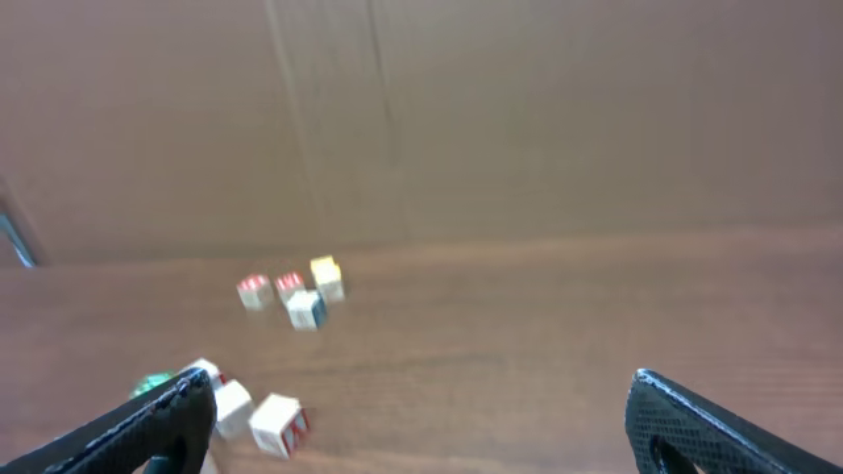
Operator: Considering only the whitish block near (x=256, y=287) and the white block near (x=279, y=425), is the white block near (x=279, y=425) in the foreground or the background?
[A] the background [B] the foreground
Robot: B
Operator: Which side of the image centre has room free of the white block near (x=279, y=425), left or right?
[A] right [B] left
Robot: A
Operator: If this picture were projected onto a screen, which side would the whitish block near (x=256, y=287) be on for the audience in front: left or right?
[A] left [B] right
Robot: A
